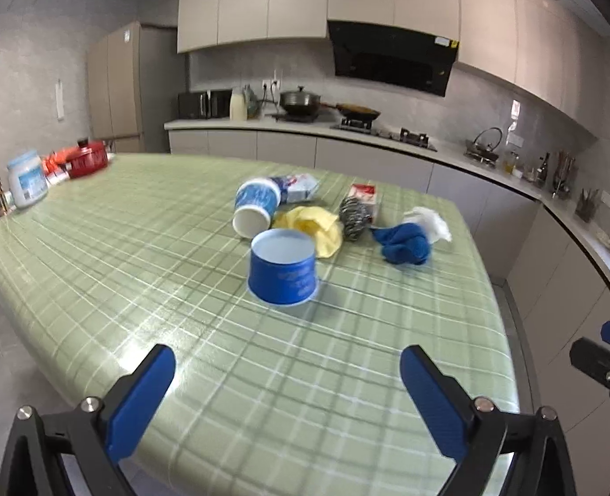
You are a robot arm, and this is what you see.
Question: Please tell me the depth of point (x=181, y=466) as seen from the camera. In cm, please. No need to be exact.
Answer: 13 cm

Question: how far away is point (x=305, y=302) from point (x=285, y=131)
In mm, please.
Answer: 1640 mm

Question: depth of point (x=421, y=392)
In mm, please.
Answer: 83 mm

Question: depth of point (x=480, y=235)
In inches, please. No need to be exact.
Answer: 63 in

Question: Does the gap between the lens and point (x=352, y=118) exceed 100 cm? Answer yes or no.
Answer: yes

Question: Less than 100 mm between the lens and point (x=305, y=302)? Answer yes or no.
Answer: no

